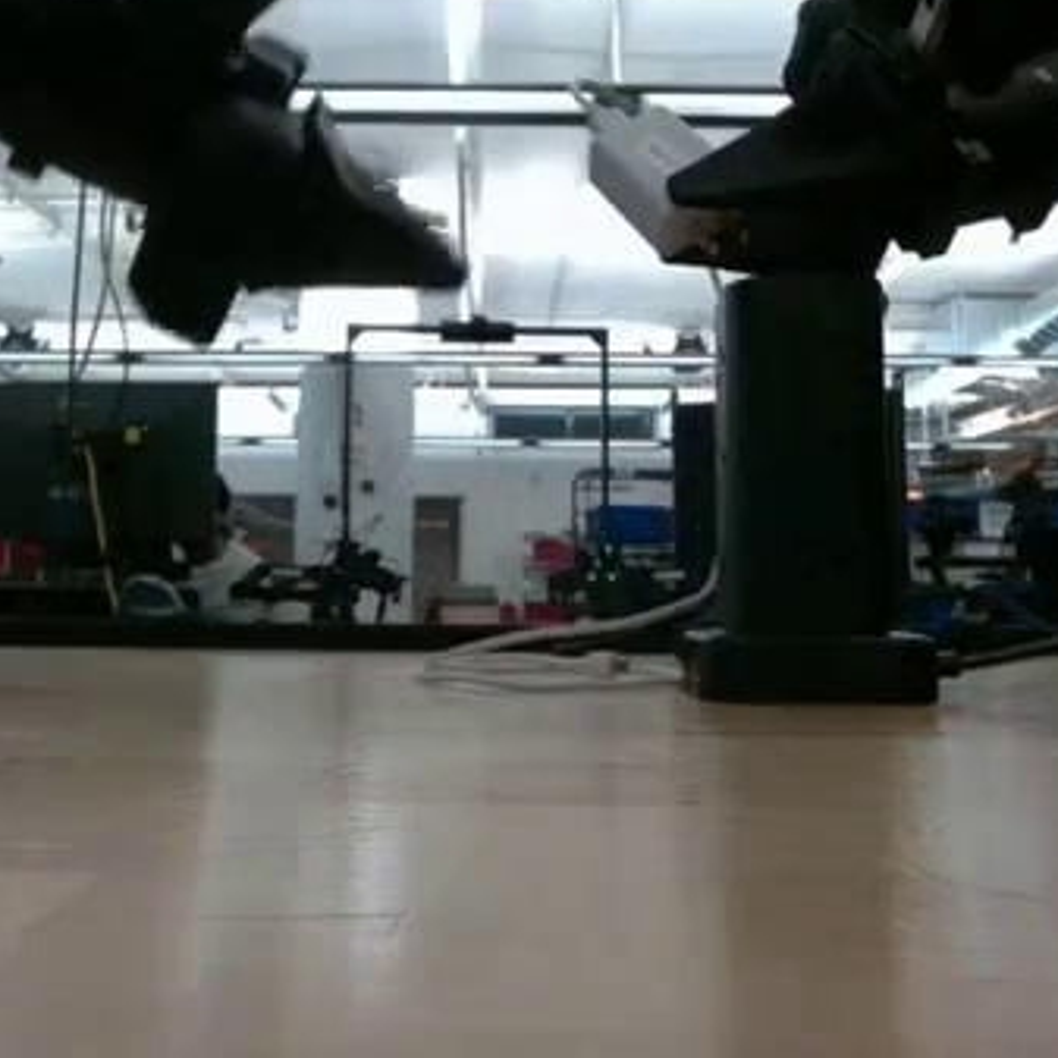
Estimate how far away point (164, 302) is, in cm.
27.1
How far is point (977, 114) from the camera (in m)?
0.35
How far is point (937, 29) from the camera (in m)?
0.32
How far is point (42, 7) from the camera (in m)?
0.29
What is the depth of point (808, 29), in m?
0.40
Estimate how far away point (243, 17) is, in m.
0.30
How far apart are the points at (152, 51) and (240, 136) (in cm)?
7.1
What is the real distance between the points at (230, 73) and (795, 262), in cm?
20.5
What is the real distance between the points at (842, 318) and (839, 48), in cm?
12.9
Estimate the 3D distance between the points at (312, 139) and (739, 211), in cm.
14.7
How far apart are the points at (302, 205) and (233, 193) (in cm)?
8.1
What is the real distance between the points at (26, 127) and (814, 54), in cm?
29.4
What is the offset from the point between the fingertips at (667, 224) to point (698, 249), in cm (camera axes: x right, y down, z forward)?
1.2, 0.8, 0.3
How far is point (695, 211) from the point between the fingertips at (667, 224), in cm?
1.6
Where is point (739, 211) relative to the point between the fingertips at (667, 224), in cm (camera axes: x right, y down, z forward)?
2.3, -0.1, -1.4
